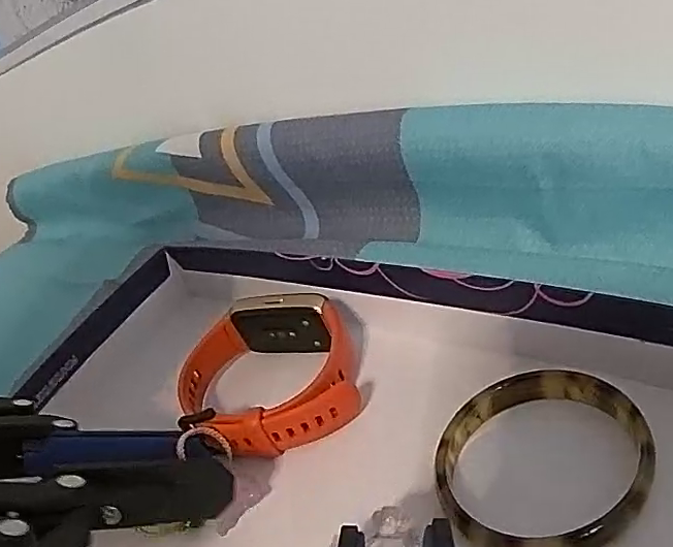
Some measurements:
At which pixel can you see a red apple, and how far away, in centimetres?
I'd need a view that shows the red apple, and this one doesn't.
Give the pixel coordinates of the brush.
I can't spot any brush.
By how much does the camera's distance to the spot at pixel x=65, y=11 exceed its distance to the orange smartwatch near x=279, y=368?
Depth difference is 15.6 centimetres.
